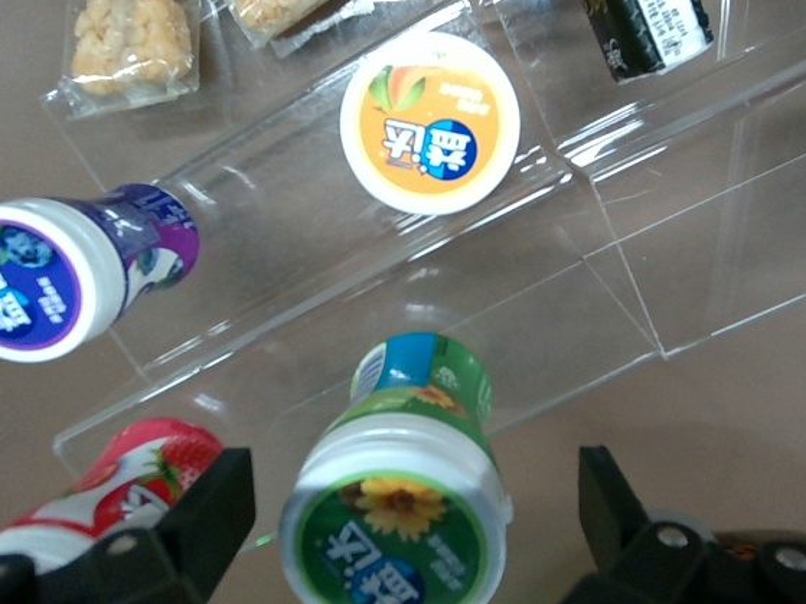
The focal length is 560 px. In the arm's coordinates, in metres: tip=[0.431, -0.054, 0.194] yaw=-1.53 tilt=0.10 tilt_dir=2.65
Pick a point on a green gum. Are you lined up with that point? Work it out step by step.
Green gum: pixel (395, 531)
Where the gripper would land: (421, 452)
Error right in the image: about -0.003 m
Error up in the image: about -0.003 m
Image right, in the arm's axes = (cos(yaw), sin(yaw)) = (cos(-1.53), sin(-1.53)) = (0.041, -0.999)
Image up, in the arm's axes = (-sin(yaw), cos(yaw)) = (0.999, 0.041)
Move = error right * image right + error up * image up = -0.003 * (0.041, -0.999) + (-0.003) * (0.999, 0.041) = (-0.003, 0.003) m
Target = tip + move = (0.431, -0.054) + (-0.003, 0.003) = (0.428, -0.051) m
Length of the move = sqrt((-0.003)^2 + 0.003^2) = 0.004 m
Lined up (within 0.02 m)? 0.004 < 0.02, so yes
